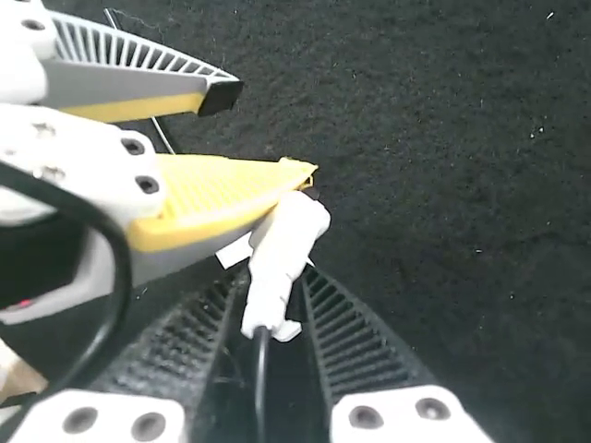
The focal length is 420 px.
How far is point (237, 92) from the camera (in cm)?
14.3
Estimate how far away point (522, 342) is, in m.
0.170
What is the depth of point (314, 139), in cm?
20.3
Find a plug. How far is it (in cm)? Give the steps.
Position in the image: (284, 242)
Edges: (262, 325), (301, 192)
Span in pixels = sqrt((301 - 262)^2 + (325 - 192)^2) = 139 px
Actual span ≈ 3.8 cm
Distance = focal length * actual span / span in pixels = 420 * 3.8 / 139 = 11.5 cm
